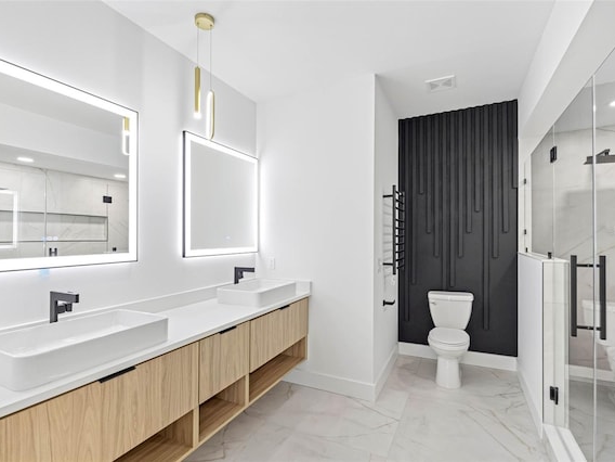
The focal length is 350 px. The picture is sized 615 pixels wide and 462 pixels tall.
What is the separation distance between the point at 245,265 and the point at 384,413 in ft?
5.30

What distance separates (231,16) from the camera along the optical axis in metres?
2.05

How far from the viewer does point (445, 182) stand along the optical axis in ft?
12.0

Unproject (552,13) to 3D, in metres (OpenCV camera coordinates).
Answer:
(1.35, -1.19, 1.97)

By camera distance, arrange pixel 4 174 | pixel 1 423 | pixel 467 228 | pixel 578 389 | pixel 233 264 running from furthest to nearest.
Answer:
pixel 467 228
pixel 233 264
pixel 578 389
pixel 4 174
pixel 1 423

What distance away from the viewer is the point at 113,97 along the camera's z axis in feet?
6.51

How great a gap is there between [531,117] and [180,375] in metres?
2.92

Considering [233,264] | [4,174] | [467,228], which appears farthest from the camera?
[467,228]

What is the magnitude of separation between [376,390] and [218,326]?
1.53 m

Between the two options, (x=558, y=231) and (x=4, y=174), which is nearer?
(x=4, y=174)

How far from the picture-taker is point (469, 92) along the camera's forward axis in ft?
10.3

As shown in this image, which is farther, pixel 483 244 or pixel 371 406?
pixel 483 244

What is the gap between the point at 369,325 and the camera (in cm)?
279

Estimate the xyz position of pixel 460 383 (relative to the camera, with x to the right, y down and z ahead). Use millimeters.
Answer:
(1308, 1300, 3053)

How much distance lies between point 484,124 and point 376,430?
9.48 ft

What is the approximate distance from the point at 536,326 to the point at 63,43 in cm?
331

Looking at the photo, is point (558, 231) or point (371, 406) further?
point (371, 406)

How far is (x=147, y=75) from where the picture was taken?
2.19 m

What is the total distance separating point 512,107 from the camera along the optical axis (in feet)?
11.0

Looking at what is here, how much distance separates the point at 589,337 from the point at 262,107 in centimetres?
289

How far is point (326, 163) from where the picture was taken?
2.97m

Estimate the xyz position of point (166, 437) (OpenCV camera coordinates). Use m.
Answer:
(-0.74, 1.08, 1.84)

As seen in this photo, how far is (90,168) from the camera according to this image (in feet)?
6.26
